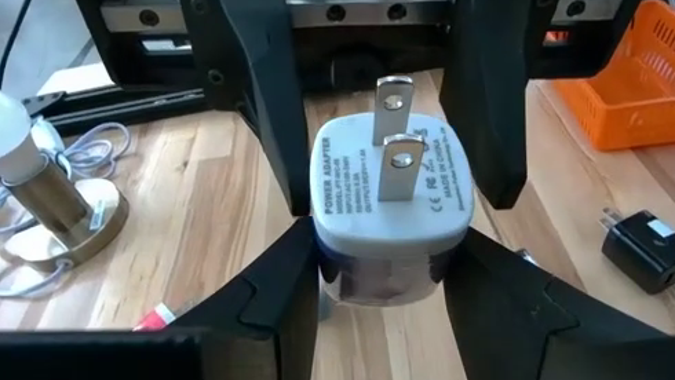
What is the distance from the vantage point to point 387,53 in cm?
15.6

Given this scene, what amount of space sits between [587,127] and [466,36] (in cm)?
31.1

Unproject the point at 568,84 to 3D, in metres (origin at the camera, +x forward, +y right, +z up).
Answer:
(0.391, 0.206, 0.094)

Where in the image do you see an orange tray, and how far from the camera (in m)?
(660, 64), 0.402 m

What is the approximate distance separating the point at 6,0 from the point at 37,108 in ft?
13.540

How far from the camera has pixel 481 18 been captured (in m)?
0.114

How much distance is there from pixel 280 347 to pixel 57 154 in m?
0.513

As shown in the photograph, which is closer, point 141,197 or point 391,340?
point 391,340

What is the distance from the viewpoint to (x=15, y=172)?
350 millimetres

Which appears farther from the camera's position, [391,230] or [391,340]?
[391,340]

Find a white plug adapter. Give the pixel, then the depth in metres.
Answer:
(387, 187), 0.075 metres

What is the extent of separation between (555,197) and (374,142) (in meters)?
0.308

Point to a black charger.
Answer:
(649, 249)

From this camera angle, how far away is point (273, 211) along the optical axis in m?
0.394

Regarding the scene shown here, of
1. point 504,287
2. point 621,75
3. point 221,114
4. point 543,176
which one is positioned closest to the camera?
point 504,287

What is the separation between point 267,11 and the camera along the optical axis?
0.113 meters

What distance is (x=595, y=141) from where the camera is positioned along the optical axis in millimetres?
360

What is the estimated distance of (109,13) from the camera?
142 mm

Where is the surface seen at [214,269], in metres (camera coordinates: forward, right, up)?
(0.360, -0.099, -0.063)

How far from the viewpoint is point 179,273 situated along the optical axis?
36.4cm
